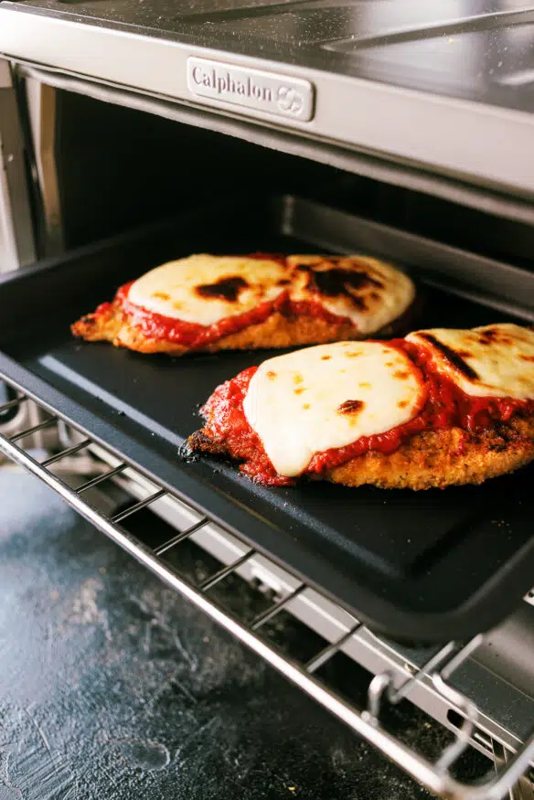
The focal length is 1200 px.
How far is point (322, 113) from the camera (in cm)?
50.0
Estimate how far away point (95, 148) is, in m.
0.697
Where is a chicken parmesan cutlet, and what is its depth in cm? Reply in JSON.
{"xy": [252, 303], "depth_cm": 67.5}
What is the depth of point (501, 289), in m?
0.701
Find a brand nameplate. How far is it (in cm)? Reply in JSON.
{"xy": [251, 89], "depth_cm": 51.9}
